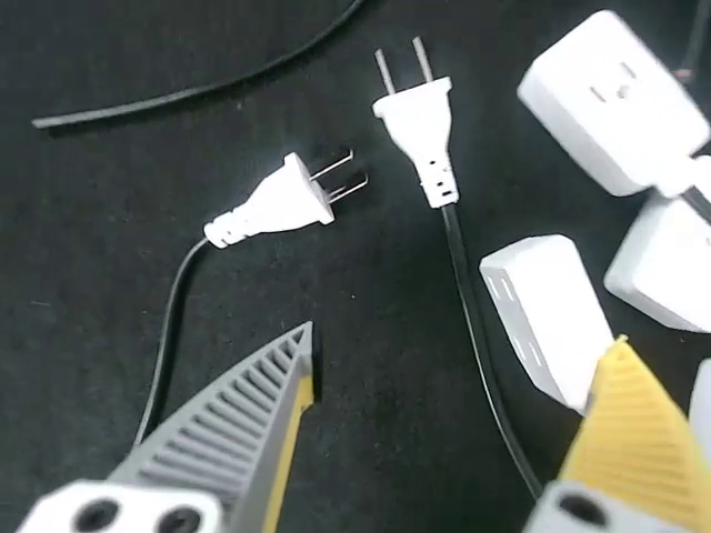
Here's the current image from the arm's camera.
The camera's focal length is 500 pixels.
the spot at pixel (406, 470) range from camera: 17 centimetres
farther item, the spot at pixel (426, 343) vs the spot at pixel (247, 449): The spot at pixel (426, 343)
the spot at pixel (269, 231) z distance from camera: 16 centimetres
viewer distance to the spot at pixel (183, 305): 17 centimetres
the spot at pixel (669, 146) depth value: 15 centimetres
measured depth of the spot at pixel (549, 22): 17 centimetres
